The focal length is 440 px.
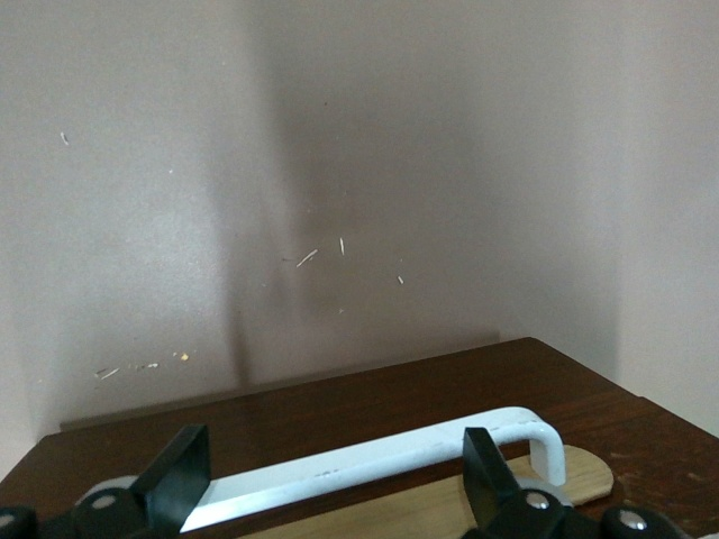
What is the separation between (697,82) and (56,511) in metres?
0.478

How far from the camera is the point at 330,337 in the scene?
295mm

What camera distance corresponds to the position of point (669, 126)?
1.061ft

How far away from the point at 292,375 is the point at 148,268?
113 millimetres

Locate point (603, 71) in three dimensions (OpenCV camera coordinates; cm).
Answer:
(17.0, -14.3, 30.4)

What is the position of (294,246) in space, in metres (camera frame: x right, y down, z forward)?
(-0.043, -0.018, 0.278)

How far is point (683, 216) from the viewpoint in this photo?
342 mm

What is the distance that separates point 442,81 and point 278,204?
0.132m

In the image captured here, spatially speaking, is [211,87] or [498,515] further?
[211,87]

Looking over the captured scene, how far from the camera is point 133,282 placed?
26.0 cm

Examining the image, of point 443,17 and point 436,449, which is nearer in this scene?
point 436,449

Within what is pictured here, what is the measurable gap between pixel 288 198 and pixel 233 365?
4.49 inches

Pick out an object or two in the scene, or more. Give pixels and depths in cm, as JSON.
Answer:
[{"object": "white handle", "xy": [371, 464], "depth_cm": 15.4}]

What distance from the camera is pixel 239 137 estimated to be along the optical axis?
10.17 inches

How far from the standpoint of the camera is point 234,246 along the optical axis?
27.0 centimetres

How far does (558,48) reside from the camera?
0.293 m

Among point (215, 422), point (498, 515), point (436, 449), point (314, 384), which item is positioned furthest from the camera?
point (314, 384)

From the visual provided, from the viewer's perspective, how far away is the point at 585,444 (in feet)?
0.679
